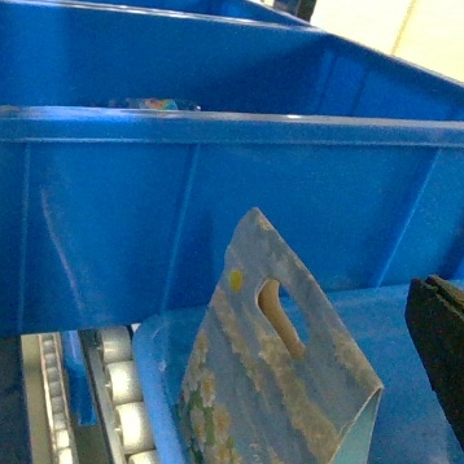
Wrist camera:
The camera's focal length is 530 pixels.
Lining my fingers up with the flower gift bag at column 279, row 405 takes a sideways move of 4.6 cm right.
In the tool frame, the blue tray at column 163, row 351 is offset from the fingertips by 0.2 cm left, 21.8 cm down and 17.9 cm forward.
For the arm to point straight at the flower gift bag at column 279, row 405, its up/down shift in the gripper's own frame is 13.3 cm down.
